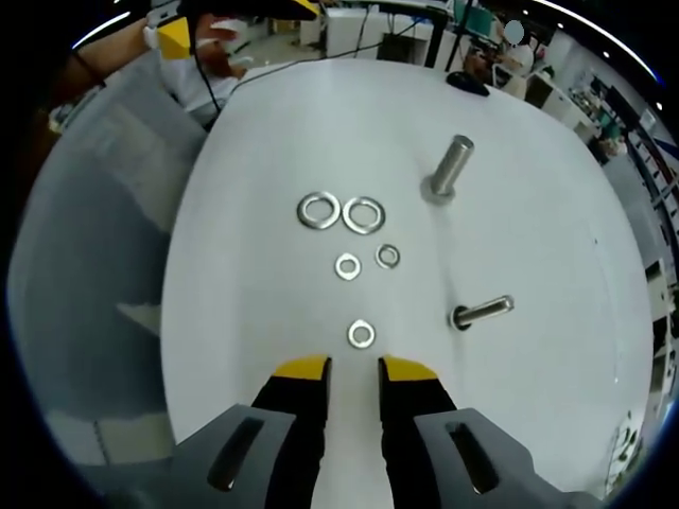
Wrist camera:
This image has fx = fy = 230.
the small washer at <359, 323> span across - 2 cm.
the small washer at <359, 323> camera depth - 14 cm.
